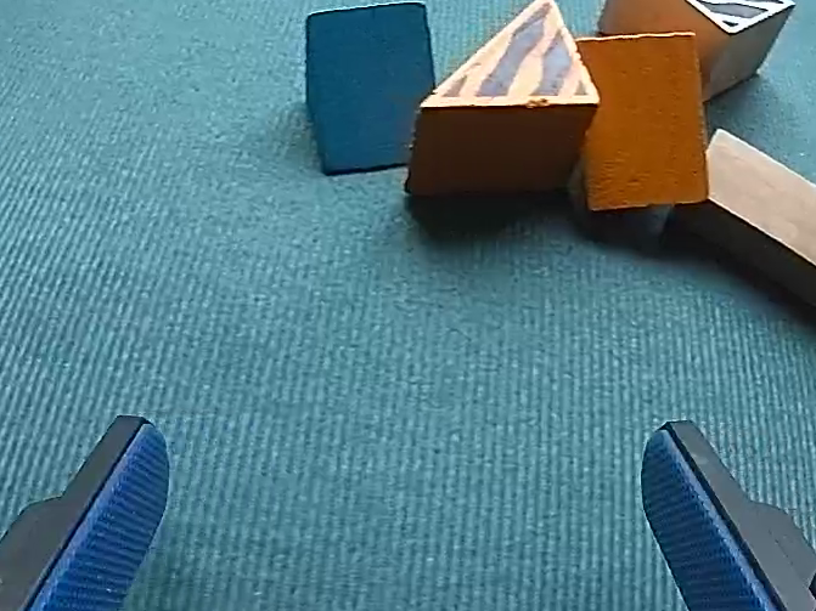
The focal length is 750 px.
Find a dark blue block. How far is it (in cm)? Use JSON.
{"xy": [369, 57], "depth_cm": 17.5}
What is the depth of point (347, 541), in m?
0.127
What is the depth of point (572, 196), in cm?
18.1
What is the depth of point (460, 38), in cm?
21.4
